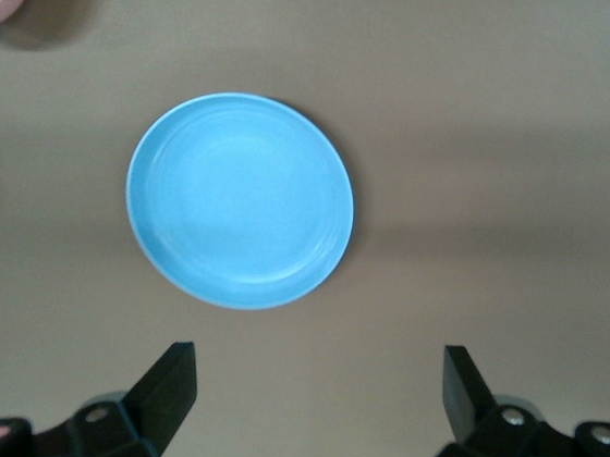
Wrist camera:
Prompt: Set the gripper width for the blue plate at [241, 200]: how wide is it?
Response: 20.0 centimetres.

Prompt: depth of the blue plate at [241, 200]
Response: 38.3 centimetres.

